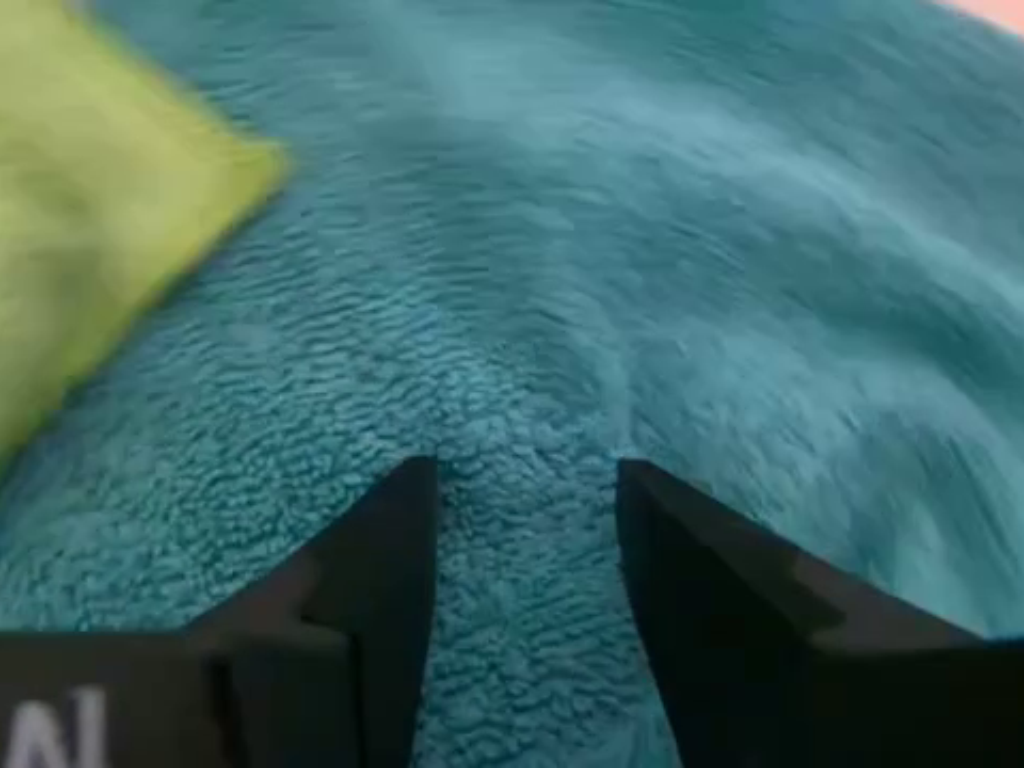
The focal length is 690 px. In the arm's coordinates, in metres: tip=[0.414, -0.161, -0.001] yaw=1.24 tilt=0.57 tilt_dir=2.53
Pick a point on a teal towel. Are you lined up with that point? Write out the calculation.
Teal towel: at (685, 257)
Spot straight below the gripper: (538, 502)
Offset right in the picture ≈ 0.027 m
Offset up in the picture ≈ 0.043 m
Picture right, in the arm's axes = (cos(yaw), sin(yaw)) = (cos(1.24), sin(1.24)) = (0.325, 0.946)
Picture up, in the arm's axes = (-sin(yaw), cos(yaw)) = (-0.946, 0.325)
Move = offset right × picture right + offset up × picture up = 0.027 × (0.325, 0.946) + 0.043 × (-0.946, 0.325) = (-0.032, 0.040) m
New position = tip + move = (0.414, -0.161) + (-0.032, 0.040) = (0.382, -0.121) m
Distance to move = √((-0.032)² + 0.040²) = 0.051 m
Lined up (within 0.02 m)? 0.051 ≥ 0.02, so no
